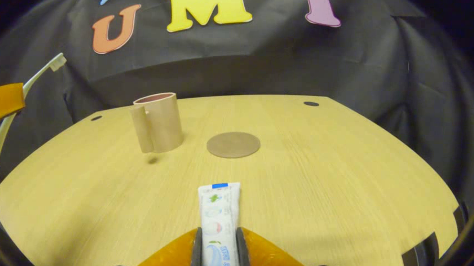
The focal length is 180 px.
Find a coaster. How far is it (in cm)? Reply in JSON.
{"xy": [233, 144], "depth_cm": 31.9}
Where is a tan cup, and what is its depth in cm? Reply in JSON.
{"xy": [154, 111], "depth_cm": 27.3}
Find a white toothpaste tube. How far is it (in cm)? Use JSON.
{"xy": [220, 232], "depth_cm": 12.7}
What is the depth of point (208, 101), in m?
0.626
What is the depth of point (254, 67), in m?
0.608
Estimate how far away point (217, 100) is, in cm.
63.1
